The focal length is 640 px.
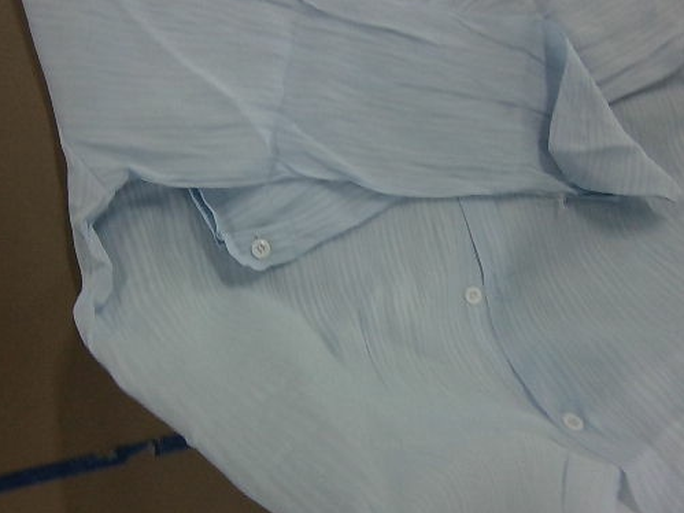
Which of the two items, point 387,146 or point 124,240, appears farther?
point 387,146

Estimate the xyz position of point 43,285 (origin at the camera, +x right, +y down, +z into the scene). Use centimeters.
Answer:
(-17.9, 1.8, 38.1)

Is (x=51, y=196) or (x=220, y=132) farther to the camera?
(x=220, y=132)

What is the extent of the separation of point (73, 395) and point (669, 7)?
0.514 meters

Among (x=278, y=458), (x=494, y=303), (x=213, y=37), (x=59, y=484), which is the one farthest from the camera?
(x=494, y=303)

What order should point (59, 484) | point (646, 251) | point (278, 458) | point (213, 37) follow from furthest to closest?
point (646, 251)
point (213, 37)
point (59, 484)
point (278, 458)

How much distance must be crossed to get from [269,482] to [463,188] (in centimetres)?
26.5

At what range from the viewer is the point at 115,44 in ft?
1.303

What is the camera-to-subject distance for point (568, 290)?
0.460 meters

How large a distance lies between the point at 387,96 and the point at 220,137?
4.60 inches

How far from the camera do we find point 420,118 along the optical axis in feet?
1.442

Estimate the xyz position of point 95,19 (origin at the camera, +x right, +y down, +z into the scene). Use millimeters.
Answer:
(-153, -147, 395)

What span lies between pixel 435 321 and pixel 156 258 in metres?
0.187

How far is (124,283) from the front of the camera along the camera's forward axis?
15.39 inches

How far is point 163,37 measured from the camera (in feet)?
1.328

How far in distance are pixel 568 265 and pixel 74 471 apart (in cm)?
35.4

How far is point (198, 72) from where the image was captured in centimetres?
40.9

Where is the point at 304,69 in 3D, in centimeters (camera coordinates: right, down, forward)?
(-2.5, -12.5, 42.6)

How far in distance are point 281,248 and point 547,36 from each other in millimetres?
253

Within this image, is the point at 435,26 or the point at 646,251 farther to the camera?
the point at 646,251

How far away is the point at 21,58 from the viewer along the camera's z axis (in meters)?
0.386

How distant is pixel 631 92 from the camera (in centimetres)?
48.5

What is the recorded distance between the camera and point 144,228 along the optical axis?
1.298 ft
